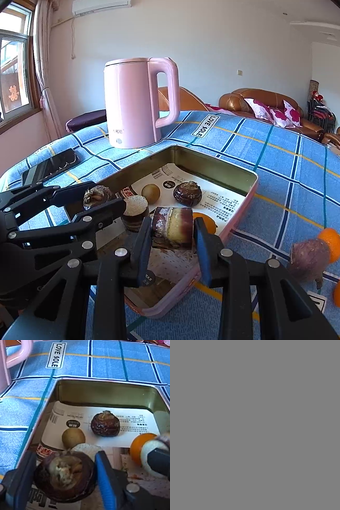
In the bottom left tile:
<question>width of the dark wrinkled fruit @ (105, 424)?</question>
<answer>3.6 centimeters.</answer>
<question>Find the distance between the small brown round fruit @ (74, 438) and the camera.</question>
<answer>17.7 centimeters.</answer>
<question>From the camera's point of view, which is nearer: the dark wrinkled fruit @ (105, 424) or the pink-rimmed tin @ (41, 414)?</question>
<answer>The pink-rimmed tin.</answer>
